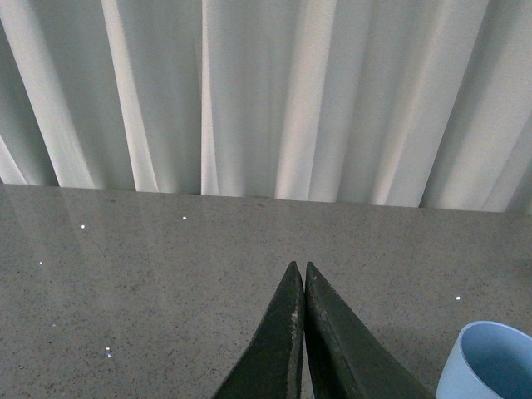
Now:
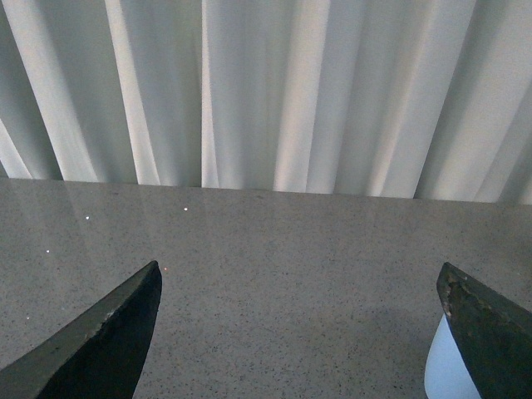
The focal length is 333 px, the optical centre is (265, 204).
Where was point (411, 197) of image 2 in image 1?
[416, 206]
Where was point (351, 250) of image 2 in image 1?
[355, 263]
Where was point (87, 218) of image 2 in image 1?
[83, 227]
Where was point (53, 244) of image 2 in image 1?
[47, 255]
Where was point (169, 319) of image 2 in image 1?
[166, 338]
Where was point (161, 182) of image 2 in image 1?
[160, 189]
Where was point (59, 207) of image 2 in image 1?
[54, 215]
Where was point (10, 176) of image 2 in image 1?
[5, 182]
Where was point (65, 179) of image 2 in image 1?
[61, 186]
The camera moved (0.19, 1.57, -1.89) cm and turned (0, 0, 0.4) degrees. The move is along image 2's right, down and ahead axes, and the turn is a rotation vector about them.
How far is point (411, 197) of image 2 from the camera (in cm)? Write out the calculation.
In image 1: (416, 206)
Lens distortion: small
Corrected for the turn = (416, 206) rotated by (0, 0, -0.4) degrees = (416, 205)
Disparity in y = 205 - 197 = 8 px, too small to triangulate
Depth by eye ~ 67.8 cm
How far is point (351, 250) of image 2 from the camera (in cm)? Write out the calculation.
In image 1: (355, 263)
Lens distortion: small
Corrected for the turn = (355, 263) rotated by (0, 0, -0.4) degrees = (355, 262)
Disparity in y = 262 - 250 = 12 px
Pixels from centre = 262 - 204 = 58 px
Depth = (focal length * move down - pixels from centre * move ahead) / disparity = (333 * 1.57 - 58 * (-1.89)) / 12 = (522.81 - (-109.62)) / 12 = 632.43 / 12 = 52.7 cm
